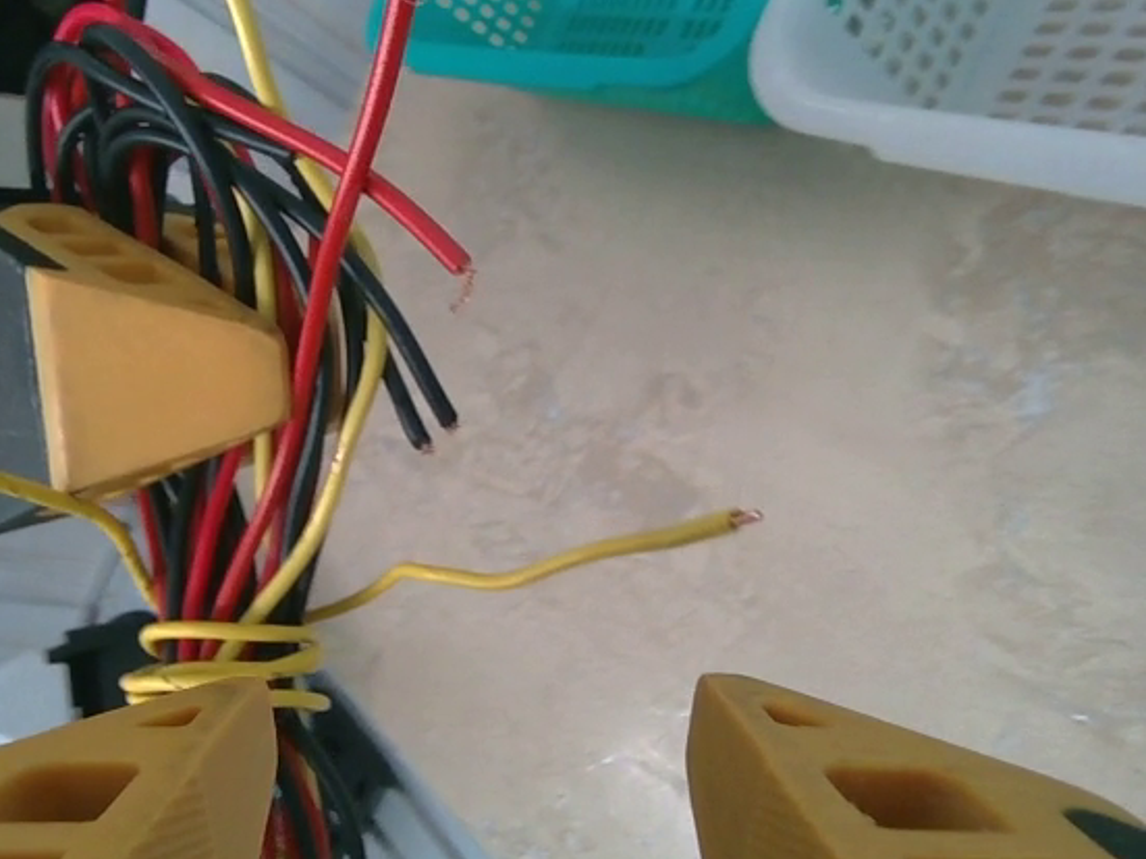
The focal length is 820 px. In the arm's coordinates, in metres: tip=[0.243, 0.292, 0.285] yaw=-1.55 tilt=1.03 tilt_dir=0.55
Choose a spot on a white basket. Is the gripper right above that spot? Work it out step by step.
White basket: pixel (976, 50)
Spot straight below the gripper: (982, 724)
Offset right in the picture ~ 0.051 m
Offset up in the picture ~ 0.252 m
Picture right, in the arm's axes = (cos(yaw), sin(yaw)) = (cos(-1.55), sin(-1.55)) = (0.021, -1.000)
Picture up, in the arm's axes = (-sin(yaw), cos(yaw)) = (1.000, 0.021)
Move = offset right * picture right + offset up * picture up = 0.051 * (0.021, -1.000) + 0.252 * (1.000, 0.021) = (0.253, -0.046) m
Goal = tip + move = (0.243, 0.292) + (0.253, -0.046) = (0.496, 0.246) m
Distance to move = sqrt(0.253**2 + (-0.046)**2) = 0.257 m
Lined up (within 0.02 m)? 0.257 >= 0.02, so no
